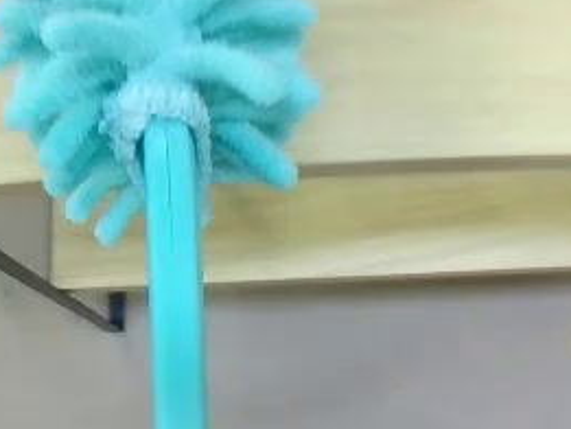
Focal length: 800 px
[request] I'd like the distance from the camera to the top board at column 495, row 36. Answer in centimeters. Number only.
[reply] 23.5
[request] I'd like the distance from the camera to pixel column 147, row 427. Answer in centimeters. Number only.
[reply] 54.2
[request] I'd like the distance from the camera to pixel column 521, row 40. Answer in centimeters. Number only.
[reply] 23.4
